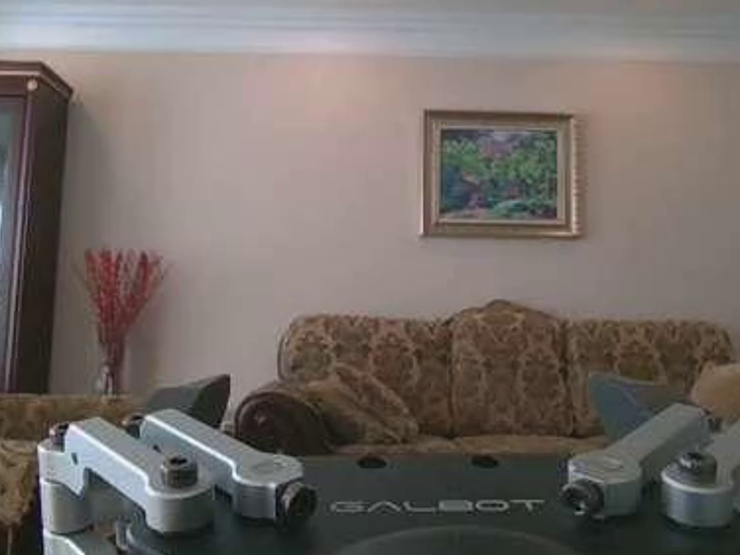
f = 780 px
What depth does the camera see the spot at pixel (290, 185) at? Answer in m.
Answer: approximately 3.74 m
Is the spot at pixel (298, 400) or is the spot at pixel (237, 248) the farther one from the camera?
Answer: the spot at pixel (237, 248)
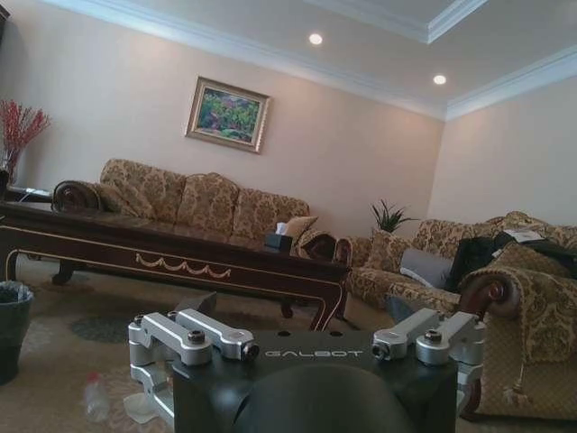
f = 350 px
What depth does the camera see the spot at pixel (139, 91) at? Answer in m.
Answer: approximately 3.46 m
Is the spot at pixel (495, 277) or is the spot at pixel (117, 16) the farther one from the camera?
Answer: the spot at pixel (117, 16)
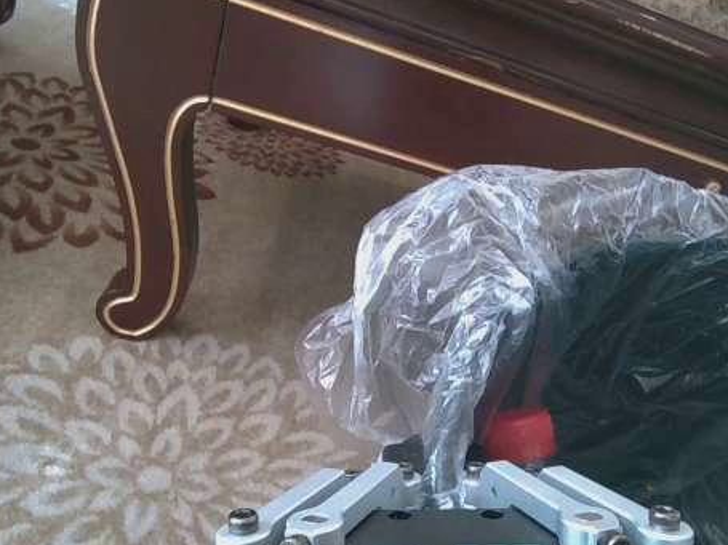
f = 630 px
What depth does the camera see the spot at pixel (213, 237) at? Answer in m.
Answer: approximately 0.96 m
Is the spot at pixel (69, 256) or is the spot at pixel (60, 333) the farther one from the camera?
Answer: the spot at pixel (69, 256)
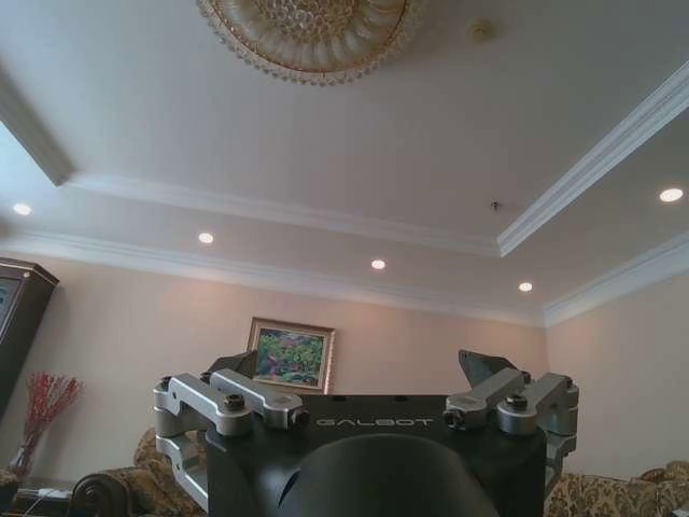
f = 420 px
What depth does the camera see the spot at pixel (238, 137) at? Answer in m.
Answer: approximately 2.52 m
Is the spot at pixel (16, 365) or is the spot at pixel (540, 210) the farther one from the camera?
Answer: the spot at pixel (16, 365)
